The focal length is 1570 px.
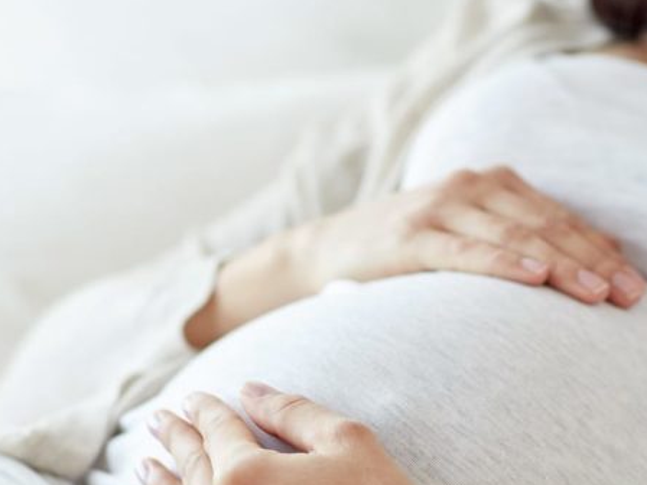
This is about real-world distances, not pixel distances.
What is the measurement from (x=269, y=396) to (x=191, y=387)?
0.35 feet

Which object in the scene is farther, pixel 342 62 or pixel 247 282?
pixel 342 62

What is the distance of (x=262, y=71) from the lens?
1.89 meters

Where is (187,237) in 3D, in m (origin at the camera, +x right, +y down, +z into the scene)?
(-0.13, 0.00, 1.56)

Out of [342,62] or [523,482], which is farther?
[342,62]

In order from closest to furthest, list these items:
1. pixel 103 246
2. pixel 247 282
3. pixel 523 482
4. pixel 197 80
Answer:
pixel 523 482 < pixel 247 282 < pixel 103 246 < pixel 197 80

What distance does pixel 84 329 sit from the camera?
136 centimetres

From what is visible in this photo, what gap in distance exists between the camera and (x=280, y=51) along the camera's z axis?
1.90 metres

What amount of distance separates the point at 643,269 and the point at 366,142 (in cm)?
35

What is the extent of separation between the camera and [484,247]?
113 centimetres

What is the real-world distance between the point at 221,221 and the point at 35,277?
0.21 m

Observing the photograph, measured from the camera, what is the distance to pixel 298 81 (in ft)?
5.81

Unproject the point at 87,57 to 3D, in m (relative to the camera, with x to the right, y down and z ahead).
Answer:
(-0.28, -0.22, 1.91)

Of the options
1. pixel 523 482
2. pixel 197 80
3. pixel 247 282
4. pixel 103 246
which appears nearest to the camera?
pixel 523 482

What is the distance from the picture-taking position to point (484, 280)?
3.61ft

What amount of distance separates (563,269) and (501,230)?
0.06 m

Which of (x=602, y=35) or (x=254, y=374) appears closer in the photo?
(x=254, y=374)

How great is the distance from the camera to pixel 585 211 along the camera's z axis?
122 centimetres

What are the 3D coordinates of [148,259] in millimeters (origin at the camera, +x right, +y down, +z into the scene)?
(-176, 17, 1594)

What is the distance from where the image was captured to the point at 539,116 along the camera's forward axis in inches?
50.0

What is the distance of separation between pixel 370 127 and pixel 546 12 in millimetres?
198

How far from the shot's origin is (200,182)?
1.62 metres

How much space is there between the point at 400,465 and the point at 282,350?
136mm
